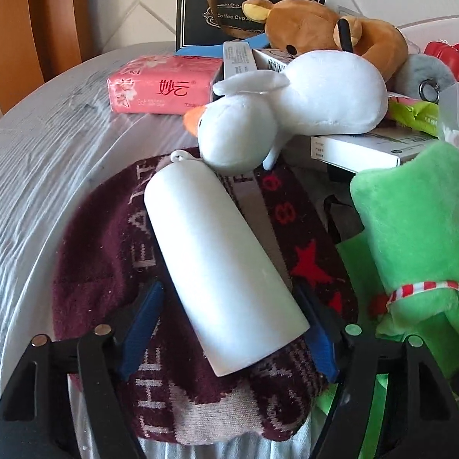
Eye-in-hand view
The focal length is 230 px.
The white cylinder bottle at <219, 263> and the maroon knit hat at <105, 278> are 0.064 m apart.
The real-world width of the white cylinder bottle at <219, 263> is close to 0.041 m.
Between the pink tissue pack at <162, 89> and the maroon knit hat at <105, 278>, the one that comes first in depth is the maroon knit hat.
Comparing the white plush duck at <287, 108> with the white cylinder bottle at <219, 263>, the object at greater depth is the white plush duck.
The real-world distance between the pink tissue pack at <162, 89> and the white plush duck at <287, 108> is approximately 0.145 m.
